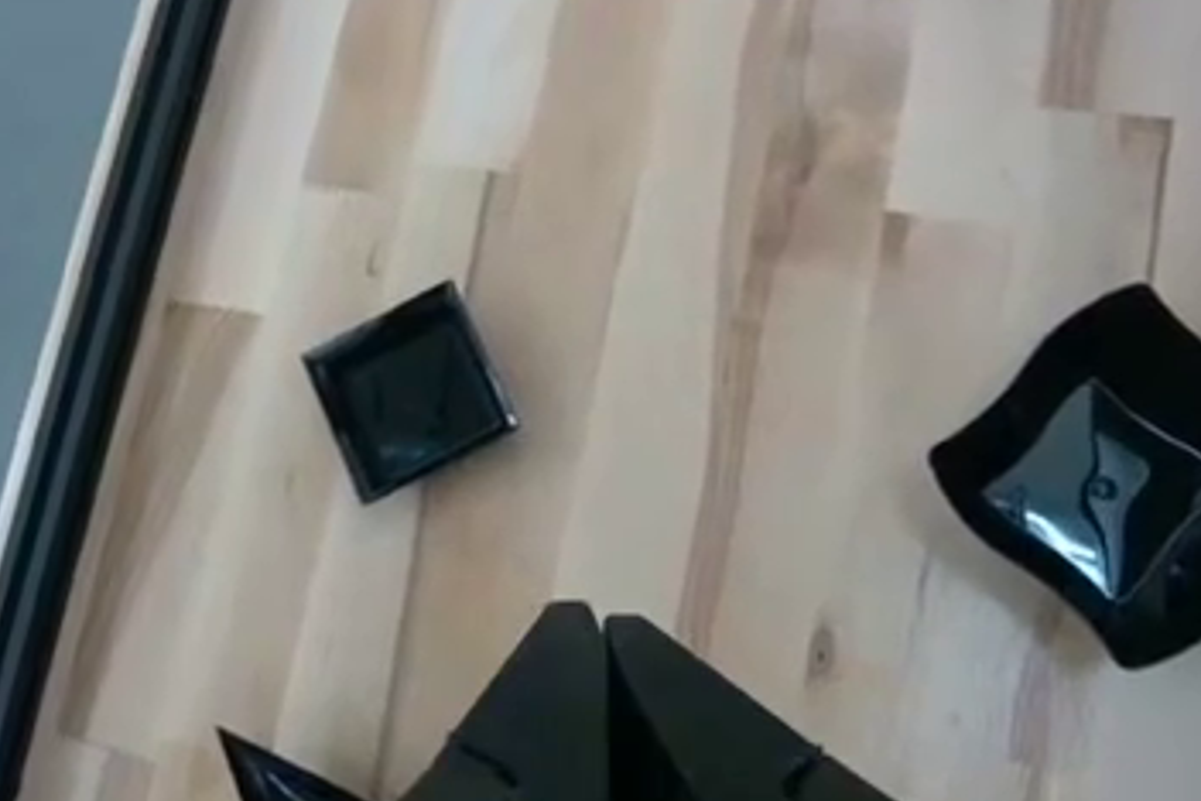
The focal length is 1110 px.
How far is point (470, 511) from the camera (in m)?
0.397
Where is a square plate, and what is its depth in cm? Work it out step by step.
Pixel: (412, 398)
Edge pixels: (334, 426), (483, 357)
Apparent size = sqrt((483 - 334)**2 + (426 - 357)**2) = 164 px
True size ~ 5.9 cm
Distance from the camera = focal length * true size / apparent size = 1110 * 5.9 / 164 = 39.9 cm
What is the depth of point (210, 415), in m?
0.426
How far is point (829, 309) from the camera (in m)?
0.383
